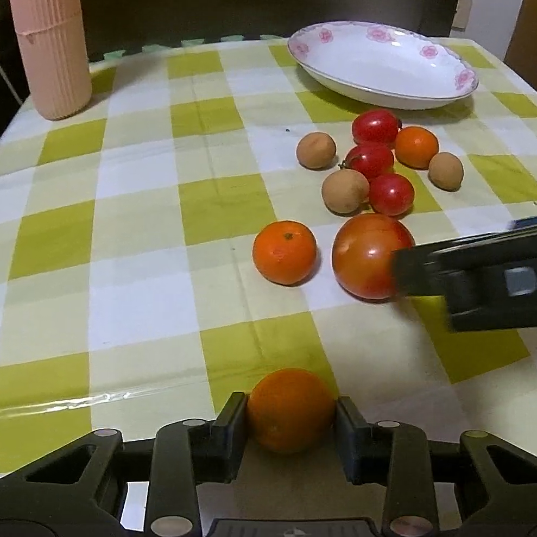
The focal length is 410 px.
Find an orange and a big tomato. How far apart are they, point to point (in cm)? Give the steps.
Orange: pixel (291, 411), depth ≈ 13.8 cm
Big tomato: pixel (368, 256), depth ≈ 18.9 cm
Offset across the image ≈ 7.1 cm
Depth offset = 18.9 − 13.8 = 5.1 cm
Total distance = √(offset across the image² + depth offset²) = √(7.1² + 5.1²) = 8.7 cm
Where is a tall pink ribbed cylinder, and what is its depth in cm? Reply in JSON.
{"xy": [48, 33], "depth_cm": 22.0}
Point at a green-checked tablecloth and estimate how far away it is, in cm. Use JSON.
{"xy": [132, 294], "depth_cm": 20.1}
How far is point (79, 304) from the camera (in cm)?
19.4
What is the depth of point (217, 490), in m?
0.153
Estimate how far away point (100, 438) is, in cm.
9.3
